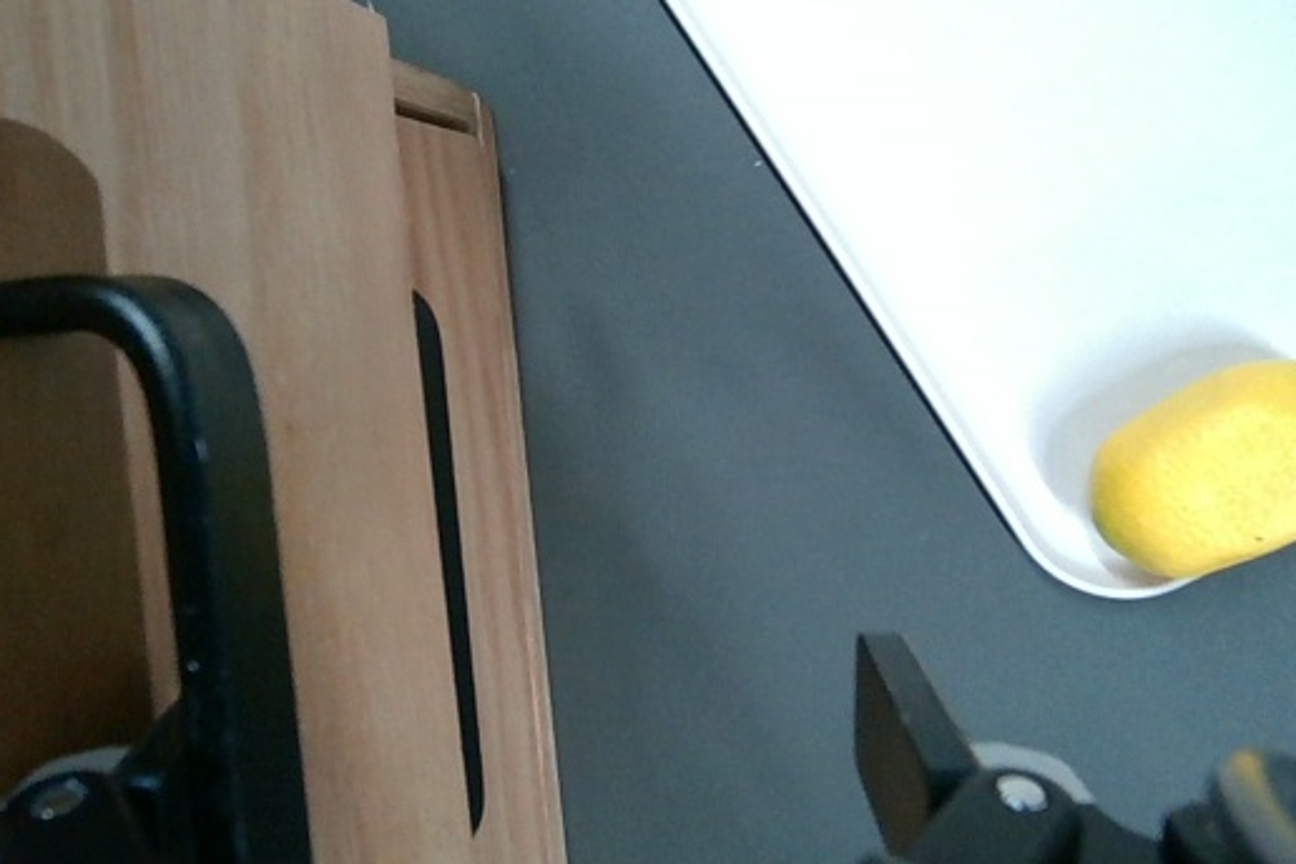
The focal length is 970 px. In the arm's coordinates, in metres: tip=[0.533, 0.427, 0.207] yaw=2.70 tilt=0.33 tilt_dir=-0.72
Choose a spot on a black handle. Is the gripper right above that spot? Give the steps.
Black handle: pixel (222, 521)
Going straight down, the gripper lands at: (788, 435)
Error right in the picture ≈ -0.022 m
Error up in the picture ≈ 0.032 m, ignoring height (the point only appears below the landing spot because of the viewpoint)
Picture right, in the arm's axes = (cos(yaw), sin(yaw)) = (cos(2.70), sin(2.70)) = (-0.904, 0.427)
Picture up, in the arm's axes = (-sin(yaw), cos(yaw)) = (-0.427, -0.904)
Move = error right * picture right + error up * picture up = -0.022 * (-0.904, 0.427) + 0.032 * (-0.427, -0.904) = (0.006, -0.038) m
New position = tip + move = (0.533, 0.427) + (0.006, -0.038) = (0.539, 0.389) m
Distance to move = sqrt(0.006^2 + (-0.038)^2) = 0.038 m
Lined up (within 0.02 m)? 0.038 >= 0.02, so no
